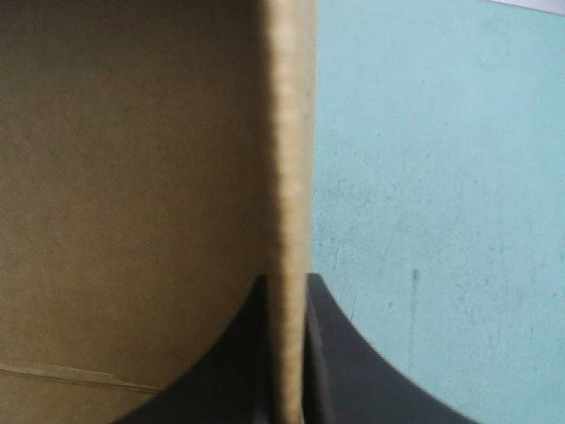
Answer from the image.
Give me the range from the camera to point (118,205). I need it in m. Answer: ~0.17 m
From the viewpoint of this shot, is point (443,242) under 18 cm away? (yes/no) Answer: no
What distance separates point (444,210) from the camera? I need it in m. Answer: ~0.43 m
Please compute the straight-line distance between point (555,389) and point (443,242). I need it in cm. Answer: ~15 cm
